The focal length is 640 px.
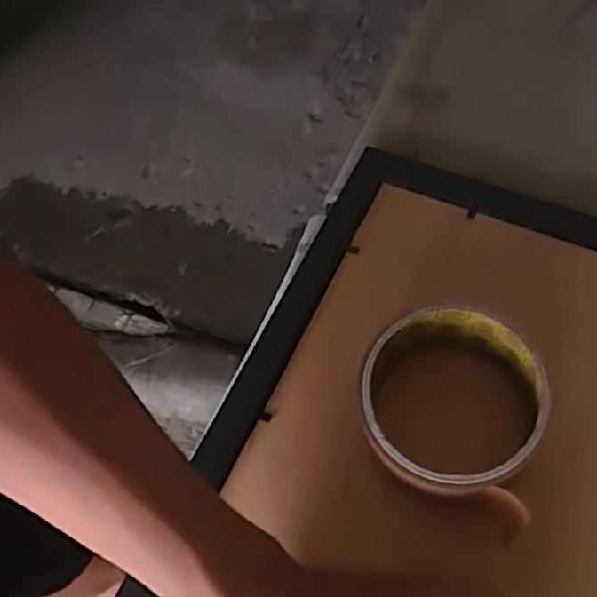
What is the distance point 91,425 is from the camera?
0.835 feet

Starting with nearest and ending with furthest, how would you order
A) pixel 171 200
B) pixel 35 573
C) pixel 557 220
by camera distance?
pixel 557 220, pixel 35 573, pixel 171 200

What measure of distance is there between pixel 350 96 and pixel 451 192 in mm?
1185

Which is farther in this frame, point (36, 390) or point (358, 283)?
point (358, 283)

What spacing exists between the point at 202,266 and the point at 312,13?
0.755 metres

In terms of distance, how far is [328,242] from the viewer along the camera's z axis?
15.25 inches

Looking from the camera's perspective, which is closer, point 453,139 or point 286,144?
point 453,139

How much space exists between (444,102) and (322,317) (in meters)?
0.193

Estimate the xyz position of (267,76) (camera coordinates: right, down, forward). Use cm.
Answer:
(-8.1, -59.9, 170.3)

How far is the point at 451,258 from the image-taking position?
364mm

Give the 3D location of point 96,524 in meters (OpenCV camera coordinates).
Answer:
(-0.077, 0.086, 0.255)

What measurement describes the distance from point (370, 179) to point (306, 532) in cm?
20.9

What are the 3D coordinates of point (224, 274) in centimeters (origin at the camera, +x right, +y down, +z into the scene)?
(-15.3, -5.3, 134.6)

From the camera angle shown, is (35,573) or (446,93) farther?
(35,573)

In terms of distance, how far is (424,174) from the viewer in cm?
38.5

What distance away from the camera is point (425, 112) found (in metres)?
0.446

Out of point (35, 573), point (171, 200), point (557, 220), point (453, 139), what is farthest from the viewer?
point (171, 200)

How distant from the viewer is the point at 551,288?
0.349 metres

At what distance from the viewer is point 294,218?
4.434 feet

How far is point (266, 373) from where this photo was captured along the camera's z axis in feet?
1.169

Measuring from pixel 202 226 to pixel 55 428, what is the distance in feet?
3.875

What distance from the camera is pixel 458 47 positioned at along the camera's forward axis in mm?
447

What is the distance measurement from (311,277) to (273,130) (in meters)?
1.311
